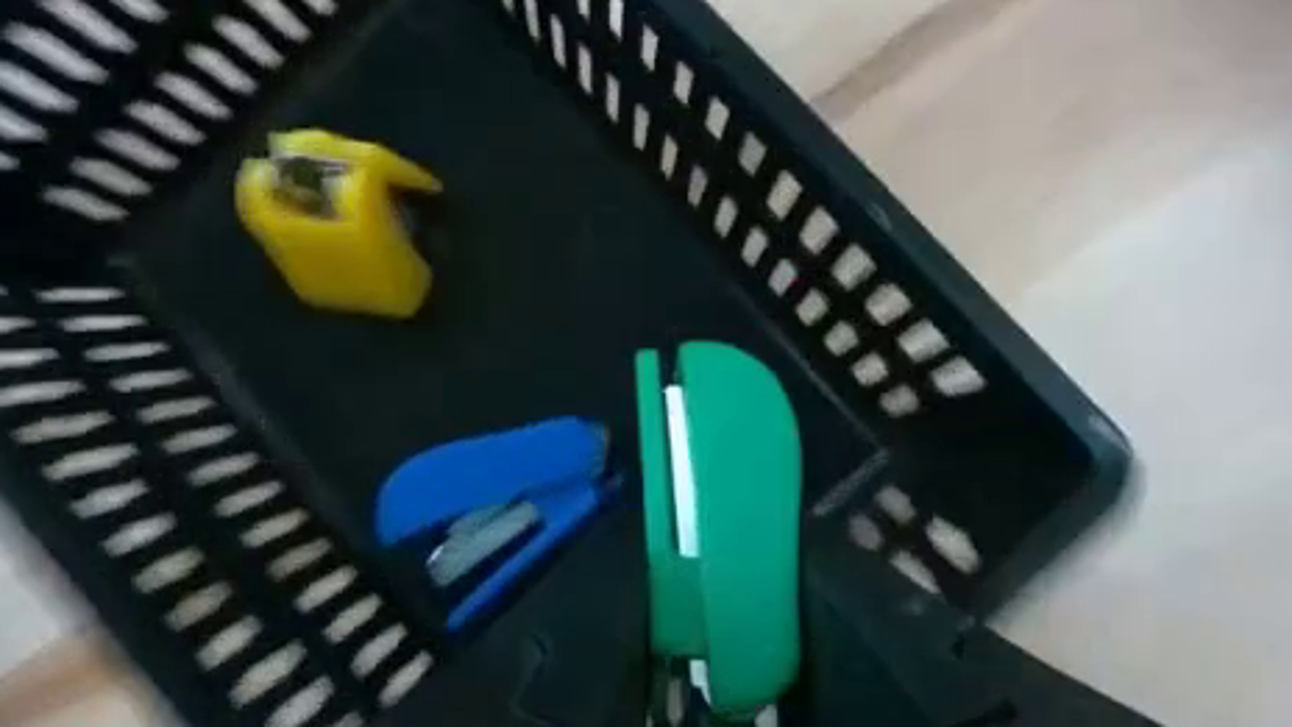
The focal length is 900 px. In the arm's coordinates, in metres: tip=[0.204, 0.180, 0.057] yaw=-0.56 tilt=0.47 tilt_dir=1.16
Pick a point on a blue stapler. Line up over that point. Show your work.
Blue stapler: at (488, 508)
Going straight down, the gripper lands at: (712, 546)
Offset right in the picture ≈ -0.038 m
Offset up in the picture ≈ 0.004 m
Picture right, in the arm's axes = (cos(yaw), sin(yaw)) = (cos(-0.56), sin(-0.56)) = (0.847, -0.531)
Picture up, in the arm's axes = (-sin(yaw), cos(yaw)) = (0.531, 0.847)
Move = offset right · picture right + offset up · picture up = -0.038 · (0.847, -0.531) + 0.004 · (0.531, 0.847) = (-0.030, 0.024) m
New position = tip + move = (0.204, 0.180) + (-0.030, 0.024) = (0.174, 0.204) m
Distance to move = √((-0.030)² + 0.024²) = 0.038 m
Already lined up (within 0.02 m)? 0.038 ≥ 0.02, so no
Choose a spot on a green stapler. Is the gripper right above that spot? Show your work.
Green stapler: at (722, 536)
Going straight down, the gripper lands at: (712, 546)
Offset right in the picture ≈ 0.001 m
Offset up in the picture ≈ 0.002 m
Picture right, in the arm's axes = (cos(yaw), sin(yaw)) = (cos(-0.56), sin(-0.56)) = (0.847, -0.531)
Picture up, in the arm's axes = (-sin(yaw), cos(yaw)) = (0.531, 0.847)
Move = offset right · picture right + offset up · picture up = 0.001 · (0.847, -0.531) + 0.002 · (0.531, 0.847) = (0.002, 0.001) m
New position = tip + move = (0.204, 0.180) + (0.002, 0.001) = (0.206, 0.181) m
Distance to move = √(0.002² + 0.001²) = 0.002 m
Lined up (within 0.02 m)? 0.002 < 0.02, so yes
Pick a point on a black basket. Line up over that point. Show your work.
Black basket: at (62, 188)
Going straight down, the gripper lands at: (712, 546)
Offset right in the picture ≈ -0.112 m
Offset up in the picture ≈ 0.061 m
Picture right, in the arm's axes = (cos(yaw), sin(yaw)) = (cos(-0.56), sin(-0.56)) = (0.847, -0.531)
Picture up, in the arm's axes = (-sin(yaw), cos(yaw)) = (0.531, 0.847)
Move = offset right · picture right + offset up · picture up = -0.112 · (0.847, -0.531) + 0.061 · (0.531, 0.847) = (-0.062, 0.111) m
New position = tip + move = (0.204, 0.180) + (-0.062, 0.111) = (0.142, 0.291) m
Distance to move = √((-0.062)² + 0.111²) = 0.127 m
Already lined up (within 0.02 m)? 0.127 ≥ 0.02, so no
